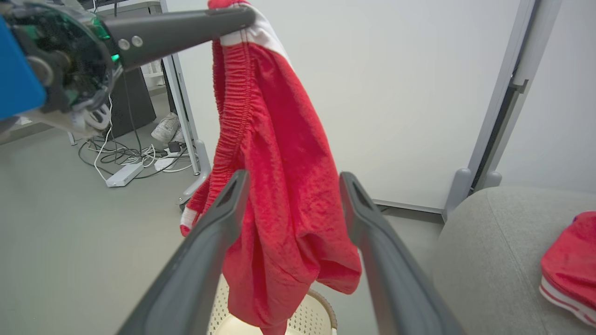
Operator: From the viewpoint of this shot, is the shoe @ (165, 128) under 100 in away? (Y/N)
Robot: Y
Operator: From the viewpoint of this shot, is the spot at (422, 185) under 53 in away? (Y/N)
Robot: Y
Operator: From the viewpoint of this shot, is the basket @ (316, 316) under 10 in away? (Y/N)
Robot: N
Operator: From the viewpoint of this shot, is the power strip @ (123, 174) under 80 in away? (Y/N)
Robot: Y
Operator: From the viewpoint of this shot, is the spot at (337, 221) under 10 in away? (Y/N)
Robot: Y
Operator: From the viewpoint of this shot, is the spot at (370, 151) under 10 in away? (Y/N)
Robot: N
